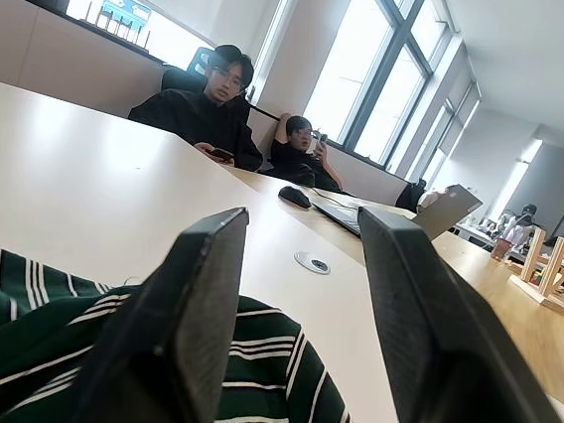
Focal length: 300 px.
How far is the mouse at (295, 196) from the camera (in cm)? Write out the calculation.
Real span: about 10.0 cm
Edge pixels: (281, 190), (311, 204)
Span in the image = sqrt((311 - 281)^2 + (204 - 190)^2) = 33 px
Depth = focal length * real span / span in the image = 300 * 10.0 / 33 = 90.9 cm
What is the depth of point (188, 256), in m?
0.07
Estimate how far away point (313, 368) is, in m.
0.20
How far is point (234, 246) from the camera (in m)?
0.09
